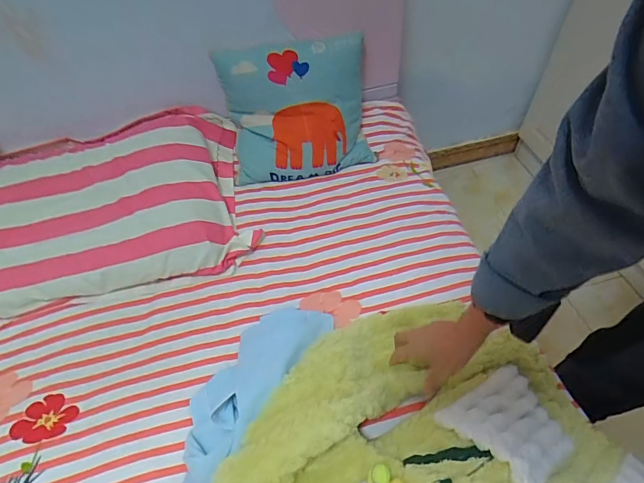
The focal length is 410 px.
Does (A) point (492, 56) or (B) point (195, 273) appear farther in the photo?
(A) point (492, 56)

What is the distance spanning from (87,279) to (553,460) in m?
0.838

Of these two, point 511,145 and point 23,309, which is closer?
point 23,309

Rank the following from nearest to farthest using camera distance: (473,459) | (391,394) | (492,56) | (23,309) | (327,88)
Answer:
(473,459) → (391,394) → (23,309) → (327,88) → (492,56)

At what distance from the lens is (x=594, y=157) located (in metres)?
0.315

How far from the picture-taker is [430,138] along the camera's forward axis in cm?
141.6

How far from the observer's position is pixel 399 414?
2.162 ft

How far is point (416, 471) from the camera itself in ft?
1.719

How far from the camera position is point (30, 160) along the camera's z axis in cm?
95.6

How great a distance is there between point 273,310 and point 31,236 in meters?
0.547

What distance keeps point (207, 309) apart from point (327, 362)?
290 millimetres

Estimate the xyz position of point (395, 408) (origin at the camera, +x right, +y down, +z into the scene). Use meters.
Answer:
(0.119, 0.270, 0.663)

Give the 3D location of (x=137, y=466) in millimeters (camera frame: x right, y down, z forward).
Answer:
(-290, 354, 640)

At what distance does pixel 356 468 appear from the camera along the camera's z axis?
548 millimetres

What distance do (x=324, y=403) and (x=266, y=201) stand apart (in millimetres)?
525

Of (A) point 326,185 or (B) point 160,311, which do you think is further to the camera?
(A) point 326,185

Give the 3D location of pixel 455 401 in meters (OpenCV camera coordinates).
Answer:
(0.195, 0.235, 0.604)

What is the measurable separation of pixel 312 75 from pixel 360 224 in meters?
0.361

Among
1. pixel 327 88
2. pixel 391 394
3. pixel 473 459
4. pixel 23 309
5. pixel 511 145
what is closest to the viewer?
pixel 473 459

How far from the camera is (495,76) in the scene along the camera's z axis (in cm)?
133.4

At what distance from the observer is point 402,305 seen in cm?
77.4

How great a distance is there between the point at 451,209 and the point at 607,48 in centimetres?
91.6

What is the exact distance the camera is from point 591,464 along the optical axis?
0.576 metres
